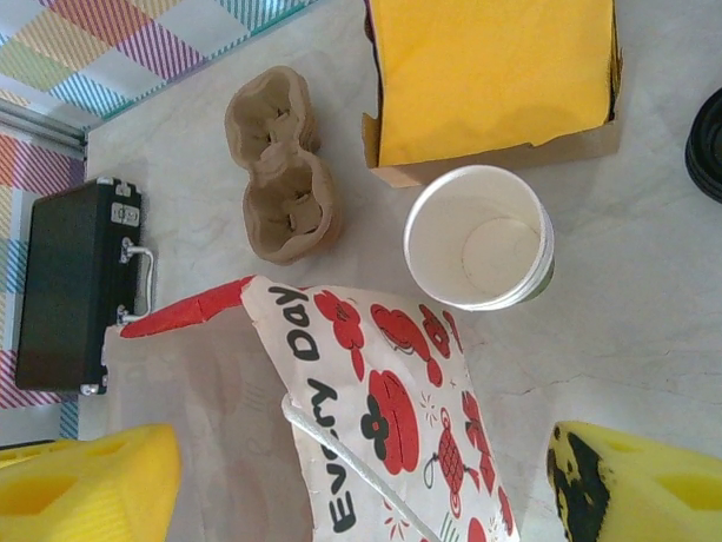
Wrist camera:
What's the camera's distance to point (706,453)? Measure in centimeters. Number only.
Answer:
32.6
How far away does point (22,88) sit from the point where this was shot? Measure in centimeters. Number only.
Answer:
70.4
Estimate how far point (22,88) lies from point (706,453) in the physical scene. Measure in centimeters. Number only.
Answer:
94.9
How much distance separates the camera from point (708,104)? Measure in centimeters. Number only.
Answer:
31.5
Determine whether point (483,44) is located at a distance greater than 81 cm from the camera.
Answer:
no
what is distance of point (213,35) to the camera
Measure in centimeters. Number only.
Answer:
63.4
